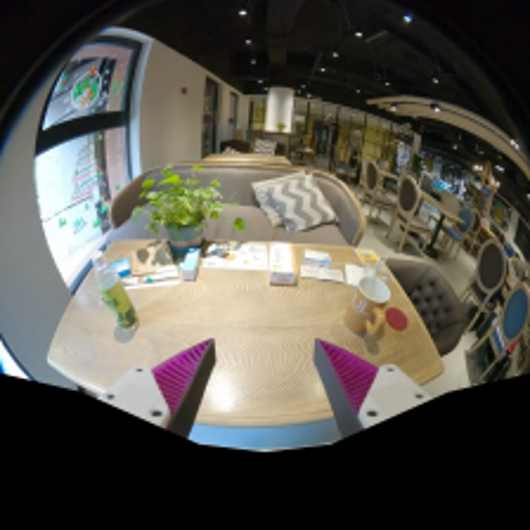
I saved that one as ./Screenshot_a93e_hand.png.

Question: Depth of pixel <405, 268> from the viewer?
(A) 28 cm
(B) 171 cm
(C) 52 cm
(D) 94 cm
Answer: D

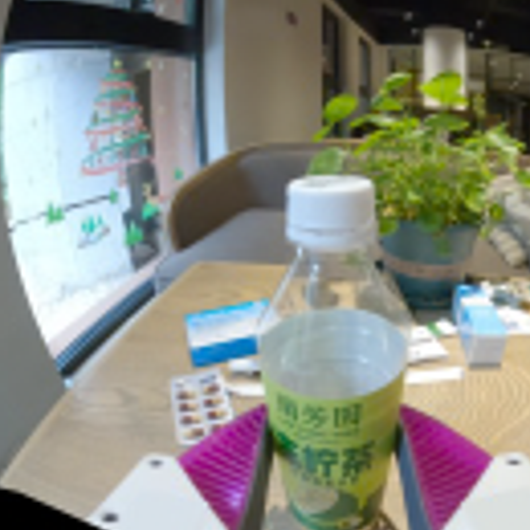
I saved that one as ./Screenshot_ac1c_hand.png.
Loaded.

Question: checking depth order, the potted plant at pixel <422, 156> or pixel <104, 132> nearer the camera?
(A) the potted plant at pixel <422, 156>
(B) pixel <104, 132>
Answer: A

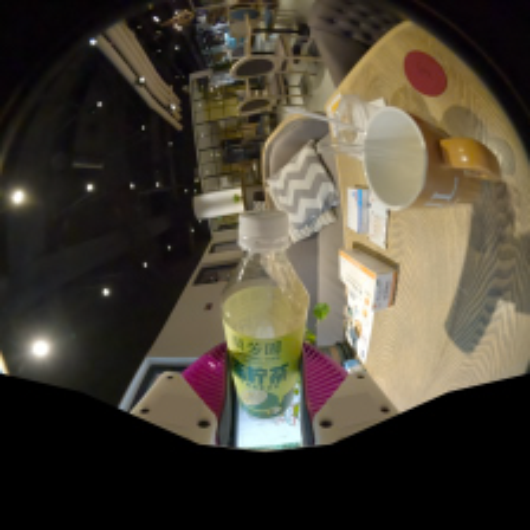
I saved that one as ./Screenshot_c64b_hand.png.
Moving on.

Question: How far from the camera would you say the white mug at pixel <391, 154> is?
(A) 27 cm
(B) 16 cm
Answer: B

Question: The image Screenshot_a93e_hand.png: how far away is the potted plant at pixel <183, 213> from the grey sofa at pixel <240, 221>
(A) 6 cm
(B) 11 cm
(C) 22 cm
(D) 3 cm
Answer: C

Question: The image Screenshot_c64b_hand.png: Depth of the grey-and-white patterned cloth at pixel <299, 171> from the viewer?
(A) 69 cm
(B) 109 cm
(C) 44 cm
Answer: B

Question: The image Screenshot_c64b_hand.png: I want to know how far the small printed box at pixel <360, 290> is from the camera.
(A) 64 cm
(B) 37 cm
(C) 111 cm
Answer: B

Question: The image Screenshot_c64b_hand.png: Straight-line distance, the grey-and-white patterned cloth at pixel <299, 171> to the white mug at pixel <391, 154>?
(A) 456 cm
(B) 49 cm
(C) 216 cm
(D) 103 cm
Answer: D

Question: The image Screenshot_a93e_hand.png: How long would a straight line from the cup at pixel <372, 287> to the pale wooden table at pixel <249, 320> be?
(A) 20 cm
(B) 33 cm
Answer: B

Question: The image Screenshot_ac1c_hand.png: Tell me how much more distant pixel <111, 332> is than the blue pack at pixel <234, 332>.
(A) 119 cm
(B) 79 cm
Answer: B

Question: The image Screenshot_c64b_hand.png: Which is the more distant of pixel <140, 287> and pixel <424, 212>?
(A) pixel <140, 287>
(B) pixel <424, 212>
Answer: A

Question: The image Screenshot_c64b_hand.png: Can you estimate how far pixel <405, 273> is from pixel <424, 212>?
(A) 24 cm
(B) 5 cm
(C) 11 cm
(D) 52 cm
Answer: C

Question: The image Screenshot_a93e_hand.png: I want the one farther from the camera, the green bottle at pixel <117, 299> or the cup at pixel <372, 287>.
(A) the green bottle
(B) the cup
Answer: B

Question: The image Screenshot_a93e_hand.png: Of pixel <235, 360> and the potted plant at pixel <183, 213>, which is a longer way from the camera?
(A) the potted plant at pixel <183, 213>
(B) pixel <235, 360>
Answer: A

